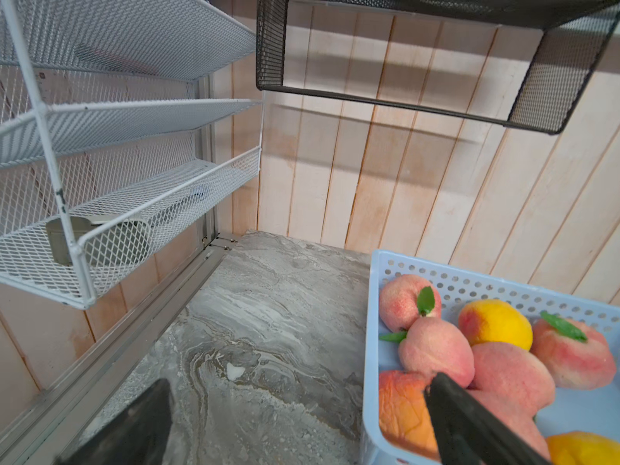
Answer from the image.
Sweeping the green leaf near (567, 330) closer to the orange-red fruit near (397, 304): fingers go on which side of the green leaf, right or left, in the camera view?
right
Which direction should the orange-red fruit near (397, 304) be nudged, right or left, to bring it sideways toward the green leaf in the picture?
right
